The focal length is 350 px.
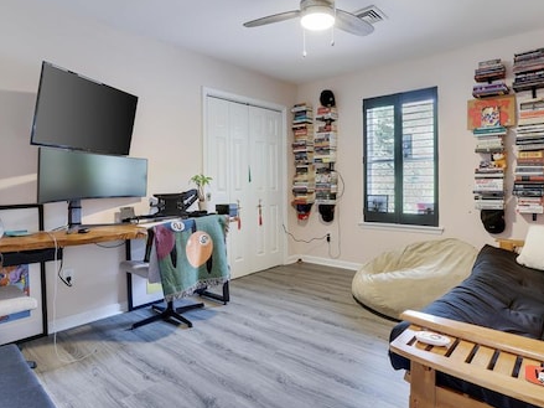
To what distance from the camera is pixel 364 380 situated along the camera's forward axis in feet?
6.58

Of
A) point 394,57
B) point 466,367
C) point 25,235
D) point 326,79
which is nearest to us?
point 466,367

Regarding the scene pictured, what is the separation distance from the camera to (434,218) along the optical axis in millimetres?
3708

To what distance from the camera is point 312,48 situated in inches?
135

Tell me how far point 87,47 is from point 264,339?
8.75 ft

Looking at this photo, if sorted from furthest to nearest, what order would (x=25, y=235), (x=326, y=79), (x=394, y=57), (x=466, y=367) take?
(x=326, y=79) > (x=394, y=57) > (x=25, y=235) > (x=466, y=367)

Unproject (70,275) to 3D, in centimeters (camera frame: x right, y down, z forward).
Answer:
(-156, 55, 288)

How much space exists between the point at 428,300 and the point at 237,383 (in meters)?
1.58

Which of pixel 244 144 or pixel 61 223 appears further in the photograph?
pixel 244 144

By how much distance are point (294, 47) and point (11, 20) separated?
224 cm

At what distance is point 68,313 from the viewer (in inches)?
114

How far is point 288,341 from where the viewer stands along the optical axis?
2.51 metres

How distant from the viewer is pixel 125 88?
3.11 metres

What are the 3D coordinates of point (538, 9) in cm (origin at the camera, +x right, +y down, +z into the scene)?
(211, -154, 254)

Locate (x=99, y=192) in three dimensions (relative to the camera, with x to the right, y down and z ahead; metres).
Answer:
(-1.30, -0.09, 2.77)

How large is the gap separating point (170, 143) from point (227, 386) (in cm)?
226

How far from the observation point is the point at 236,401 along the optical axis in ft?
6.20

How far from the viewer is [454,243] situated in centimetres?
322

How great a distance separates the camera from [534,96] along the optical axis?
9.79 ft

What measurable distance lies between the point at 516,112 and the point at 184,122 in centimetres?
320

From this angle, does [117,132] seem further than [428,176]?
No

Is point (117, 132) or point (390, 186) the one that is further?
point (390, 186)

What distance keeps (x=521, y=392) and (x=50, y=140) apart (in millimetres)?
2732
